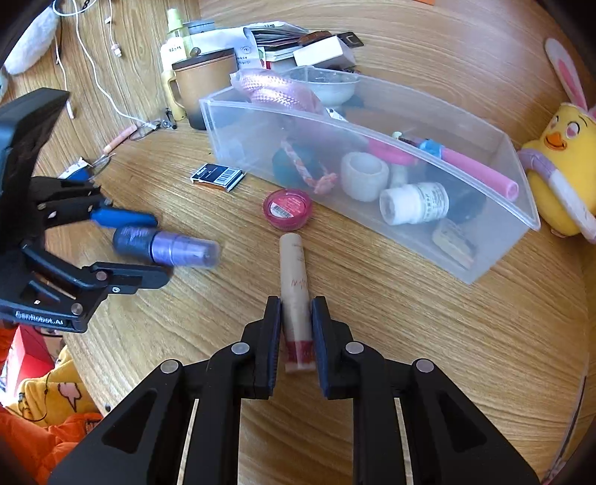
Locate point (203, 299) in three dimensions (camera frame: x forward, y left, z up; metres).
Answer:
(0.136, 0.057, -0.033)

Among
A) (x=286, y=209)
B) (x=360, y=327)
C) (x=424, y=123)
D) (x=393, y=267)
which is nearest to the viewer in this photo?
(x=360, y=327)

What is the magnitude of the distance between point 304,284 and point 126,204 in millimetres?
214

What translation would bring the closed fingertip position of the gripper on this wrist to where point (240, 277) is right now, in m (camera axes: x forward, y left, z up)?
(0.015, 0.036, 0.017)

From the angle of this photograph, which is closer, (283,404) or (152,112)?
(283,404)

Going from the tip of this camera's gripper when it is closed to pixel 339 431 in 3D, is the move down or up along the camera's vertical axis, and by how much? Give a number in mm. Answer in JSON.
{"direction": "down", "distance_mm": 56}

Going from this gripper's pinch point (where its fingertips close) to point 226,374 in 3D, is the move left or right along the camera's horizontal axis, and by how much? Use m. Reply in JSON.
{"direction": "left", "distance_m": 0.023}

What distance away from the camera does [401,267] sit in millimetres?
143

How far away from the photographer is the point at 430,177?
10.0 cm

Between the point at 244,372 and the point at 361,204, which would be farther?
the point at 361,204

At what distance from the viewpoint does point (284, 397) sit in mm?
100

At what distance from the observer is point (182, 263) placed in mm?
138

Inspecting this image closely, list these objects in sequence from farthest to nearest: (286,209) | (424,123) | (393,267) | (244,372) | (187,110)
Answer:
(187,110), (424,123), (286,209), (393,267), (244,372)

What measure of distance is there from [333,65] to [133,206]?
0.322 m

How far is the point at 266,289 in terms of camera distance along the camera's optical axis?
0.138 metres

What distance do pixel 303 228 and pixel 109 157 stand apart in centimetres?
37.8

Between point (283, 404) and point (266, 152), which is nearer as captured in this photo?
point (283, 404)

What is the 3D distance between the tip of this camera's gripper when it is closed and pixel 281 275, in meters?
0.022

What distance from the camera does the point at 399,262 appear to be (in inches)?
5.70

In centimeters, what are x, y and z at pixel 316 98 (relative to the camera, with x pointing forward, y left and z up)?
(13.6, -1.6, 10.4)

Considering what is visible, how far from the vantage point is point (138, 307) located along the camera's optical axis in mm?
131

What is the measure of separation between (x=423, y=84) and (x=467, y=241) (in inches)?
11.54

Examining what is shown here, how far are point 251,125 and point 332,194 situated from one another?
80mm

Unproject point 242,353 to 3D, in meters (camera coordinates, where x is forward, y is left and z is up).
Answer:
(0.075, 0.019, -0.038)

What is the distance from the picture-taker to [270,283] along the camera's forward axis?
0.141 metres

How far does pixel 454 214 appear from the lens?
0.342 feet

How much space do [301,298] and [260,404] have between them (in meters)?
0.062
